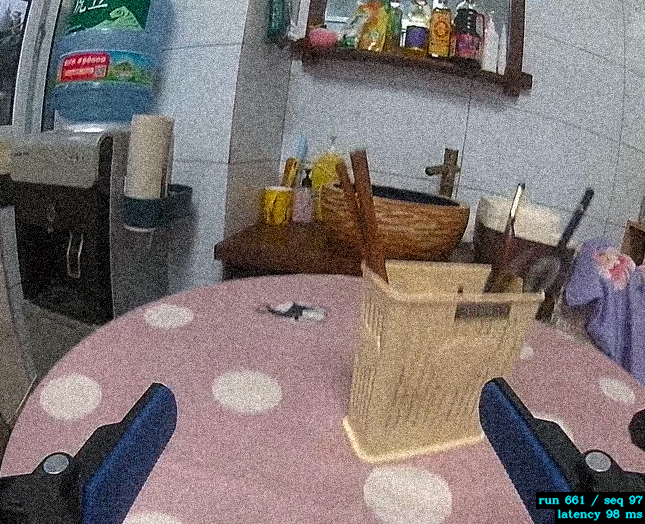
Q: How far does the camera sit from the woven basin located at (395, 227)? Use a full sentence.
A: Seen from the camera, the woven basin located at (395, 227) lies at a depth of 79.6 cm.
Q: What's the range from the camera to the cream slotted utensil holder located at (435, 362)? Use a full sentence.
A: Measured from the camera, the cream slotted utensil holder located at (435, 362) is 25.4 cm away.
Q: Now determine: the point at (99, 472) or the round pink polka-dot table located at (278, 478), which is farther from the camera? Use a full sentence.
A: From the camera's viewpoint, the farther of the point at (99, 472) and the round pink polka-dot table located at (278, 478) is the round pink polka-dot table located at (278, 478).
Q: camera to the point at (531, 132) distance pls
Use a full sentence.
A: The point at (531, 132) appears at a camera distance of 104.9 cm.
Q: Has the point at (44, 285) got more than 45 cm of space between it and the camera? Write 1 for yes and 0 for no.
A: 1
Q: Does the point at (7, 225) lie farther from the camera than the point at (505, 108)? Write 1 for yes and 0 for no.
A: 0
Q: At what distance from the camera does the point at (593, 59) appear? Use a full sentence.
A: The camera sees the point at (593, 59) at a depth of 91.6 cm.
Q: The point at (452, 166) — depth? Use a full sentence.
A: The estimated depth of the point at (452, 166) from the camera is 105.0 cm.
